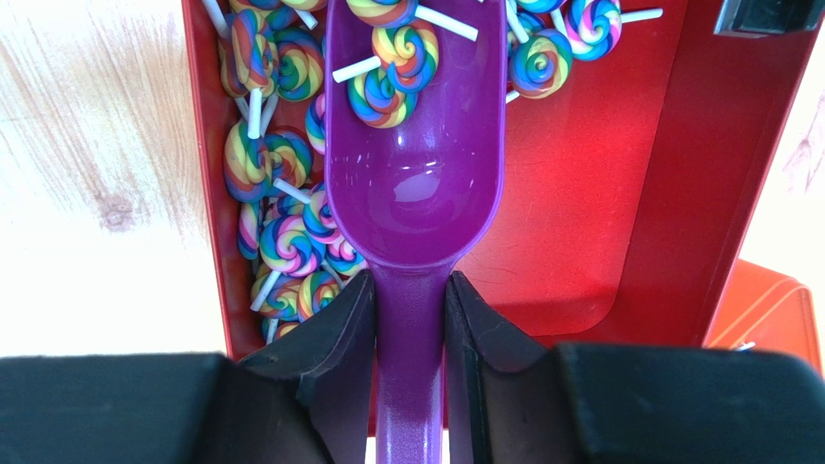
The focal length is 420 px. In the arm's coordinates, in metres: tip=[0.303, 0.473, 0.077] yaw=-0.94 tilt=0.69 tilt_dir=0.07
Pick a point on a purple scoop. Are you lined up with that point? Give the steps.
Purple scoop: pixel (417, 183)
Where the gripper would land, going straight down: (358, 232)
Offset right in the image: about 0.004 m
Offset up in the image: about 0.034 m
Image right, in the arm's axes = (cos(yaw), sin(yaw)) = (cos(-0.94), sin(-0.94)) = (0.590, -0.808)
Image up, in the arm's axes = (-sin(yaw), cos(yaw)) = (0.808, 0.590)
Move = offset right * image right + offset up * image up = 0.004 * (0.590, -0.808) + 0.034 * (0.808, 0.590) = (0.030, 0.017) m
Goal = tip + move = (0.303, 0.473) + (0.030, 0.017) = (0.333, 0.490) m
Distance to move = sqrt(0.030^2 + 0.017^2) = 0.034 m
Lined up (within 0.02 m)? 0.034 >= 0.02, so no
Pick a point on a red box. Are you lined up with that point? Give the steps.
Red box: pixel (582, 212)
Where the gripper would land, going straight down: (358, 232)
Offset right in the image: about 0.121 m
Offset up in the image: about 0.001 m
Image right, in the arm's axes = (cos(yaw), sin(yaw)) = (cos(-0.94), sin(-0.94)) = (0.590, -0.808)
Image up, in the arm's axes = (-sin(yaw), cos(yaw)) = (0.808, 0.590)
Move = offset right * image right + offset up * image up = 0.121 * (0.590, -0.808) + 0.001 * (0.808, 0.590) = (0.072, -0.097) m
Goal = tip + move = (0.303, 0.473) + (0.072, -0.097) = (0.375, 0.376) m
Distance to move = sqrt(0.072^2 + (-0.097)^2) = 0.121 m
Lined up (within 0.02 m)? 0.121 >= 0.02, so no
